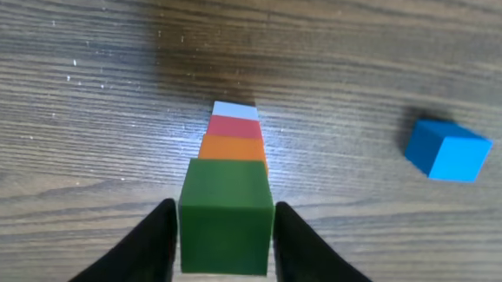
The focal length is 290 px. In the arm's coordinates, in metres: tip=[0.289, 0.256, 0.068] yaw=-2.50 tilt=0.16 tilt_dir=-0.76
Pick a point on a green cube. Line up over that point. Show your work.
Green cube: pixel (226, 217)
Spot straight below the gripper: (223, 216)
Offset right in the picture ≈ 0.001 m
Offset up in the picture ≈ 0.012 m
Picture right, in the arm's axes = (cos(yaw), sin(yaw)) = (cos(-2.50), sin(-2.50)) = (-0.801, -0.598)
Picture up, in the arm's axes = (-sin(yaw), cos(yaw)) = (0.598, -0.801)
Move = offset right · picture right + offset up · picture up = 0.001 · (-0.801, -0.598) + 0.012 · (0.598, -0.801) = (0.006, -0.010) m
Target = tip + move = (0.289, 0.256) + (0.006, -0.010) = (0.295, 0.246) m
Distance to move = √(0.006² + (-0.010)²) = 0.012 m
Already lined up (within 0.02 m)? 0.012 < 0.02, so yes
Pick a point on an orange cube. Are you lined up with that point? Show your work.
Orange cube: pixel (234, 148)
Spot straight below the gripper: (223, 216)
Offset right in the picture ≈ 0.003 m
Offset up in the picture ≈ 0.016 m
Picture right, in the arm's axes = (cos(yaw), sin(yaw)) = (cos(-2.50), sin(-2.50)) = (-0.801, -0.598)
Picture up, in the arm's axes = (-sin(yaw), cos(yaw)) = (0.598, -0.801)
Move = offset right · picture right + offset up · picture up = 0.003 · (-0.801, -0.598) + 0.016 · (0.598, -0.801) = (0.007, -0.015) m
Target = tip + move = (0.289, 0.256) + (0.007, -0.015) = (0.296, 0.241) m
Distance to move = √(0.007² + (-0.015)²) = 0.017 m
Lined up (within 0.02 m)? 0.017 < 0.02, so yes
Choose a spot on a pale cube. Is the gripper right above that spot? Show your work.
Pale cube: pixel (234, 109)
Spot straight below the gripper: (223, 216)
Offset right in the picture ≈ 0.003 m
Offset up in the picture ≈ 0.018 m
Picture right, in the arm's axes = (cos(yaw), sin(yaw)) = (cos(-2.50), sin(-2.50)) = (-0.801, -0.598)
Picture up, in the arm's axes = (-sin(yaw), cos(yaw)) = (0.598, -0.801)
Move = offset right · picture right + offset up · picture up = 0.003 · (-0.801, -0.598) + 0.018 · (0.598, -0.801) = (0.008, -0.016) m
Target = tip + move = (0.289, 0.256) + (0.008, -0.016) = (0.297, 0.240) m
Distance to move = √(0.008² + (-0.016)²) = 0.018 m
Lined up (within 0.02 m)? 0.018 < 0.02, so yes
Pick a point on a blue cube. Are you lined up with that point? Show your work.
Blue cube: pixel (448, 150)
Spot straight below the gripper: (223, 216)
Offset right in the picture ≈ 0.120 m
Offset up in the picture ≈ 0.003 m
Picture right, in the arm's axes = (cos(yaw), sin(yaw)) = (cos(-2.50), sin(-2.50)) = (-0.801, -0.598)
Picture up, in the arm's axes = (-sin(yaw), cos(yaw)) = (0.598, -0.801)
Move = offset right · picture right + offset up · picture up = 0.120 · (-0.801, -0.598) + 0.003 · (0.598, -0.801) = (-0.094, -0.074) m
Target = tip + move = (0.289, 0.256) + (-0.094, -0.074) = (0.195, 0.182) m
Distance to move = √((-0.094)² + (-0.074)²) = 0.120 m
Lined up (within 0.02 m)? 0.120 ≥ 0.02, so no
